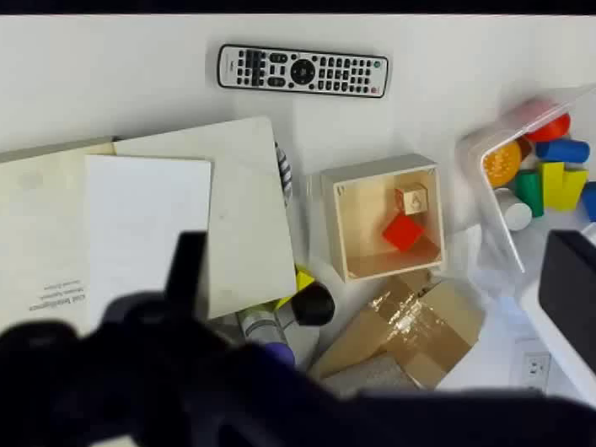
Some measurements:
From the camera's view, to reach the remote, which way must the small wooden block at column 410, row 196 travel horizontally?
=> left
If the red block at column 404, row 231 stays put, which way does the remote go to reach it, right or left?
=> right
Does the remote have a width smaller than 2 cm?
=> No
Tell me whether the small wooden box at column 358, row 185 needs to go down or up in the image to reach the remote.
=> up
How must the red block at column 404, row 231 translate in the camera frame (left/right, up/down, forward/back) to arrive where the small wooden box at column 358, row 185 is? Give it in centimetres. Use signs: + is right and up and forward.
=> (-5.7, 5.9, 0.7)
